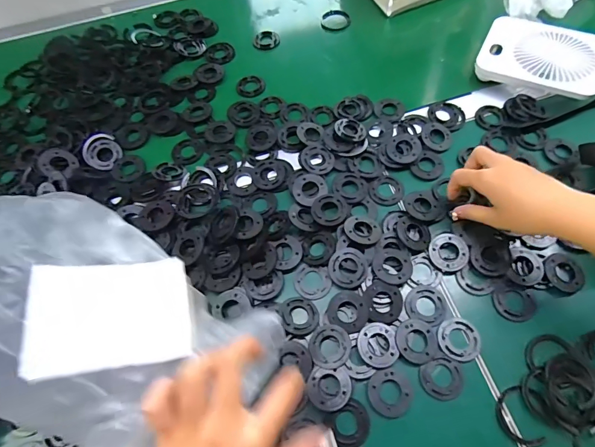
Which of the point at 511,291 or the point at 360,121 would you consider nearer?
the point at 511,291

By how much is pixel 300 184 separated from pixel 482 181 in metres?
0.21

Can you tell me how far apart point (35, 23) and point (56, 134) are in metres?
1.39

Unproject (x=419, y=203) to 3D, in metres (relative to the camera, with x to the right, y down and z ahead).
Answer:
(0.154, -0.025, 0.456)

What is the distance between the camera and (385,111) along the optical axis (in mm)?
530

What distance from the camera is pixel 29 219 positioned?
30.0 centimetres

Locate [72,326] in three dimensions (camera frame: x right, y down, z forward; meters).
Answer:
(-0.154, 0.071, 0.262)

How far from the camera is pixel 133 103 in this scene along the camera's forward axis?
0.57 meters

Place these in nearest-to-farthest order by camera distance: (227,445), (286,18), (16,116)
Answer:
(227,445) → (16,116) → (286,18)

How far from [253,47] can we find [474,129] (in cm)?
37.6

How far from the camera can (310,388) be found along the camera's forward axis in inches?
14.73

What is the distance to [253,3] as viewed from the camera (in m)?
0.67

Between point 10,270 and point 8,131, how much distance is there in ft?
1.35

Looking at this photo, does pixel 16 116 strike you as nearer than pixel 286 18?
Yes

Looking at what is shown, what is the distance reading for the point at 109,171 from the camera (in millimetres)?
518

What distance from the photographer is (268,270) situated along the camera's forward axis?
0.42m

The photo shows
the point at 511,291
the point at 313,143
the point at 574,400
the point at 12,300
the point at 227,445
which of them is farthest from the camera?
the point at 313,143

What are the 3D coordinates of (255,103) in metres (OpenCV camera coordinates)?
(-0.062, -0.179, 0.548)

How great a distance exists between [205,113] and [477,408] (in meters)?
0.51

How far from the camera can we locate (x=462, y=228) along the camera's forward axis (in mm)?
432

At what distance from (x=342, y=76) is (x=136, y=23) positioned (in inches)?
15.14

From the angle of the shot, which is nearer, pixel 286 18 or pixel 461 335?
pixel 461 335

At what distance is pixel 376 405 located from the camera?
1.206ft
